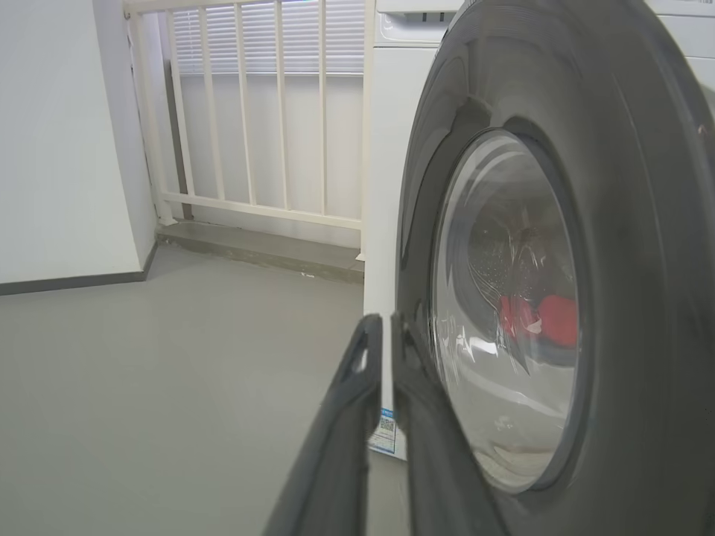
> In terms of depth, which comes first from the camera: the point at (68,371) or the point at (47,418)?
point at (47,418)
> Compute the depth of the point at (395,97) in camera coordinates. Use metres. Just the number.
0.480
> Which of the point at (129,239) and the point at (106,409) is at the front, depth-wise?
point at (106,409)
